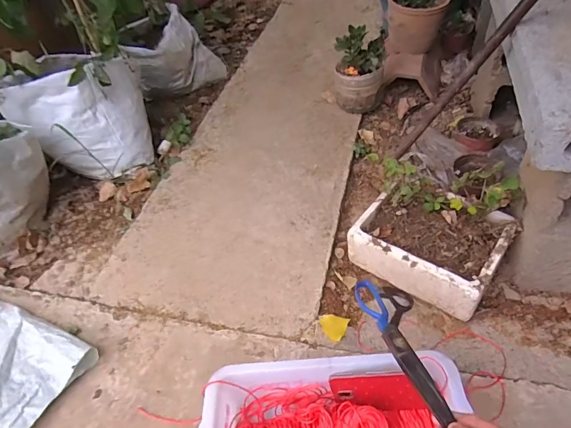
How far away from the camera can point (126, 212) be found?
112.0 cm

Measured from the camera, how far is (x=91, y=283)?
0.973 m

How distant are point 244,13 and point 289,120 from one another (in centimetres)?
98.7

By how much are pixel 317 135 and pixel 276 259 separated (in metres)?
0.485

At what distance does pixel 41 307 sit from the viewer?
940mm

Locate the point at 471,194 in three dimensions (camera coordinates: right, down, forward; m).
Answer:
(0.440, -0.047, 0.902)

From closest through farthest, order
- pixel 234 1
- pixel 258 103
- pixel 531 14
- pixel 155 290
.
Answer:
pixel 531 14 → pixel 155 290 → pixel 258 103 → pixel 234 1

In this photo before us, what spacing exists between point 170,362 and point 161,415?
3.95 inches

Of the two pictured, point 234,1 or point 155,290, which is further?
point 234,1

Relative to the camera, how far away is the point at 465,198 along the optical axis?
89.9cm

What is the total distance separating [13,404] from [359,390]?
624 millimetres

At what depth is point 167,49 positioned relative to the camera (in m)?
1.370

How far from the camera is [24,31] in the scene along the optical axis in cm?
124.7

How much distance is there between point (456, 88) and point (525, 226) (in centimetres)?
34.3

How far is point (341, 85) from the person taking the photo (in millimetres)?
1266

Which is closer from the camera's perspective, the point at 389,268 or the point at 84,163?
the point at 389,268

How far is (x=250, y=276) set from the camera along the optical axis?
940mm

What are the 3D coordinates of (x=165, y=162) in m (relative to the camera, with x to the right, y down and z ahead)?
(-0.368, -0.159, 1.253)

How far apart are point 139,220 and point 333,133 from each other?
62.6cm

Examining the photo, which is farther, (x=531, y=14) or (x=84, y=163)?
(x=84, y=163)

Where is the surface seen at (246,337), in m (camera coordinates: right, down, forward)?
(-0.080, 0.257, 0.830)

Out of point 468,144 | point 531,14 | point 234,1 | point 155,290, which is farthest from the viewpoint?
point 234,1

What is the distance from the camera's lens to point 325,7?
196.4cm
